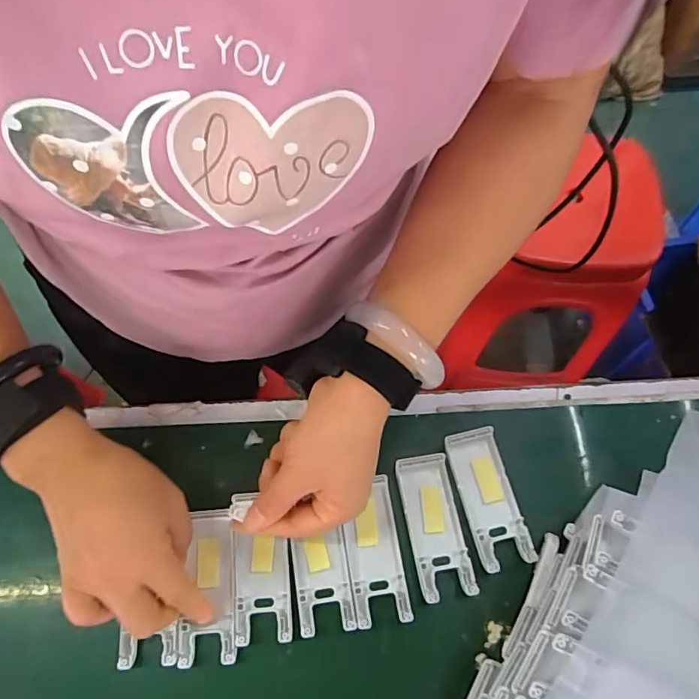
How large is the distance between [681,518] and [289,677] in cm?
27.3

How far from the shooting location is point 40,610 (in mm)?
343

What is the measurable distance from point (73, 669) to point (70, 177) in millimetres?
318

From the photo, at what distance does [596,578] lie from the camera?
28.8cm

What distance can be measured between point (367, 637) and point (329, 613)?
0.03 meters

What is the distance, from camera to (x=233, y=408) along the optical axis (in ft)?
1.38

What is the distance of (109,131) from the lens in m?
0.20

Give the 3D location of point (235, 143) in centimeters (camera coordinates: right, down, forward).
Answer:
(-4.4, -7.5, 21.2)

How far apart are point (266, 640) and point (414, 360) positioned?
8.67 inches

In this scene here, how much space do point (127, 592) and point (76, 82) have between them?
0.26 m

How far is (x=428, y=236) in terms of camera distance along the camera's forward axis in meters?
0.32

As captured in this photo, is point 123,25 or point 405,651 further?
point 405,651

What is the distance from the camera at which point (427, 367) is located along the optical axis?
31.1cm

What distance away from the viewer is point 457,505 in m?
0.39

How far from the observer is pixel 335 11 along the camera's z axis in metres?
0.18

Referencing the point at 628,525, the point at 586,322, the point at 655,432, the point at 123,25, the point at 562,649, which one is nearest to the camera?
the point at 123,25

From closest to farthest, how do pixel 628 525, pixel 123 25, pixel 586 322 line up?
pixel 123 25 < pixel 628 525 < pixel 586 322

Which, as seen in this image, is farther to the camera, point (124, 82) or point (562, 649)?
point (562, 649)

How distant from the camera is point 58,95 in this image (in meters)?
0.19

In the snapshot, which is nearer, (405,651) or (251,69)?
(251,69)

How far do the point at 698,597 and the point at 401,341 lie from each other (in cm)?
22.2

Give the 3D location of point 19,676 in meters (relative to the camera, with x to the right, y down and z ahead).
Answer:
(-0.229, 0.228, 0.323)

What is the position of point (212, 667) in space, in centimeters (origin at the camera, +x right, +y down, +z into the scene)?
(-9.6, 22.3, 32.8)
